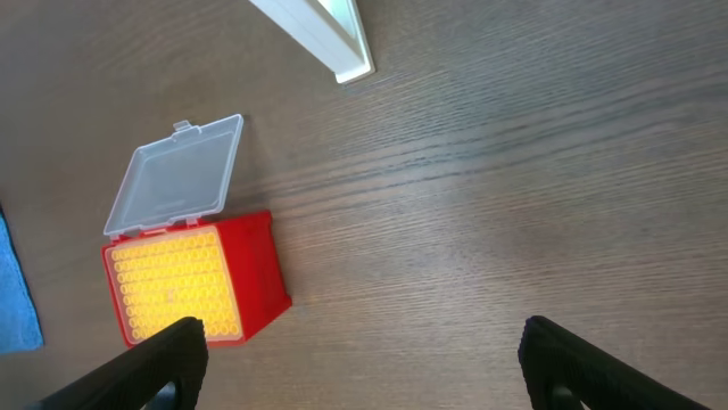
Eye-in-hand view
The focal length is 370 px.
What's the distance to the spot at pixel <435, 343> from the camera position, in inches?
That's 10.5 in.
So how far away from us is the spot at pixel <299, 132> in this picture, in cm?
Roughly 28.5 cm.
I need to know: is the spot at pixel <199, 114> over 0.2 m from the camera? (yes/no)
yes
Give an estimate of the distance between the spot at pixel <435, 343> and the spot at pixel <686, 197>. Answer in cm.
About 17.4 cm, straight-line.
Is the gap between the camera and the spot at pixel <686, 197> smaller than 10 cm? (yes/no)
no
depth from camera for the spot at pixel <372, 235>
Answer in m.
It's 0.274 m away.
